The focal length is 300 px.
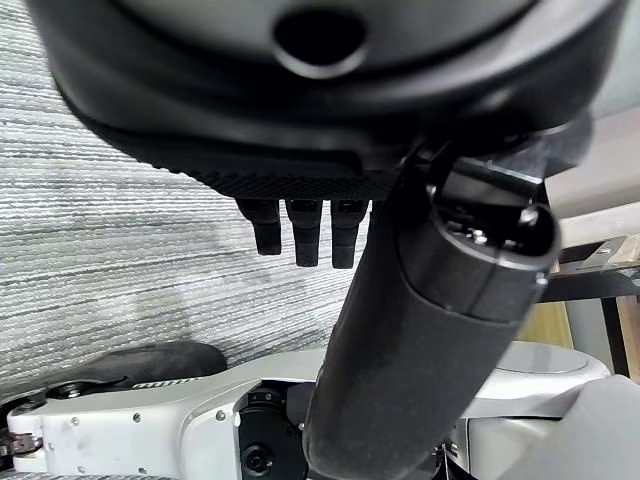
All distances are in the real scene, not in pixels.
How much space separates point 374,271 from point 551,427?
0.13 metres

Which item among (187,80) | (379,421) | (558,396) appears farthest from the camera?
(558,396)

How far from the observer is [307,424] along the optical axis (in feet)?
0.31

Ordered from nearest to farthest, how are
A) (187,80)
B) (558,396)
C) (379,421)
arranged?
(187,80) < (379,421) < (558,396)

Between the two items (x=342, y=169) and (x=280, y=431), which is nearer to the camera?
(x=342, y=169)

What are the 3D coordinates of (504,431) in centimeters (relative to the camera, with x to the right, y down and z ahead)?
(8.2, 8.7, 14.6)

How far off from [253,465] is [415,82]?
0.589ft

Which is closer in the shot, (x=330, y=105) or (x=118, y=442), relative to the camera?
(x=330, y=105)

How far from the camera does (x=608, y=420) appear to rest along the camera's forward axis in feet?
0.39

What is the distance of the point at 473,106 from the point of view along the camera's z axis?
50mm

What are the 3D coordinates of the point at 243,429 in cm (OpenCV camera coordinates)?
(-4.6, 9.0, 15.3)

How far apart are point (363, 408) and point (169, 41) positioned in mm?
83

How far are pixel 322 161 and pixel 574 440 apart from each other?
5.29 inches

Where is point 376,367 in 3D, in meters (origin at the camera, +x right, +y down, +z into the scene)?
(0.010, 0.027, 0.070)

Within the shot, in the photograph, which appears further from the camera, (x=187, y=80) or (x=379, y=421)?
(x=379, y=421)

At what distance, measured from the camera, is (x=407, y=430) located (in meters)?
0.08

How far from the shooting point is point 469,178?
57 mm

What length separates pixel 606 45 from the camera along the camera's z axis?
1.81 inches

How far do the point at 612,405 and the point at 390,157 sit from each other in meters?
0.15

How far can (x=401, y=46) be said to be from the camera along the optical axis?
43 millimetres

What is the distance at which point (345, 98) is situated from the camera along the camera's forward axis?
0.05 m

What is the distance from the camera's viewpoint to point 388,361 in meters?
0.07

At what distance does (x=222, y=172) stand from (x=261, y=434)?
0.464 feet
